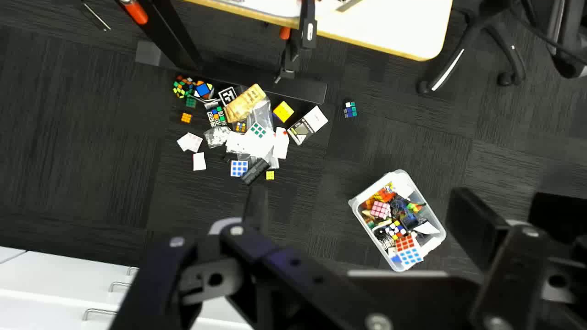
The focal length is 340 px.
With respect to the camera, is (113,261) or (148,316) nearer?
(148,316)

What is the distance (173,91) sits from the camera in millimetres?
1262

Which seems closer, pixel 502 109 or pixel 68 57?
pixel 68 57

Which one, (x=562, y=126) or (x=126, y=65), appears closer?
(x=126, y=65)

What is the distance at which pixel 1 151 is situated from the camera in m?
1.207

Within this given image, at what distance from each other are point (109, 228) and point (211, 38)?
2.673 feet

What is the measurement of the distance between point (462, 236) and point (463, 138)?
1.454 metres

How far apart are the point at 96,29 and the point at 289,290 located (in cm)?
145.1

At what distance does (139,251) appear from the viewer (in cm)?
129.1

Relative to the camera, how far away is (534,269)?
9.1 cm

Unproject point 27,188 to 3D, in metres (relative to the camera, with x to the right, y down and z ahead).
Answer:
(-0.974, 0.081, 1.225)

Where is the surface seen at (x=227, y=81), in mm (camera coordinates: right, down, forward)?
(-253, -312, 1245)

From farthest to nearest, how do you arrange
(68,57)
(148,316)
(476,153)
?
(476,153) > (68,57) > (148,316)

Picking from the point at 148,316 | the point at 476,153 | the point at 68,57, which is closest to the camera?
the point at 148,316

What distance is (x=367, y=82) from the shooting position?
53.88 inches

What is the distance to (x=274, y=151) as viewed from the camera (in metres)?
1.306

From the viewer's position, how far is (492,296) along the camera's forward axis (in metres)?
0.078

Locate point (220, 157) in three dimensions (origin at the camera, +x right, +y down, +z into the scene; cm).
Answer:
(-29.3, -3.3, 130.8)

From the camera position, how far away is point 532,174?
1496 mm

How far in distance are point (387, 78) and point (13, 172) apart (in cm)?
145.3

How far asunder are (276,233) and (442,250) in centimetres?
72.2

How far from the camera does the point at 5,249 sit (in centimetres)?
116.4

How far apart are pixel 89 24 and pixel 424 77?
4.283ft
